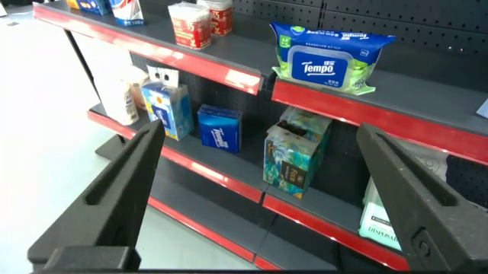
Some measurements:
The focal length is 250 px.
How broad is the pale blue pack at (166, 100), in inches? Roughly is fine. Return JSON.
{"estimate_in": 6}
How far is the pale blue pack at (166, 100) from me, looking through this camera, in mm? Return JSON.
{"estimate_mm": 855}
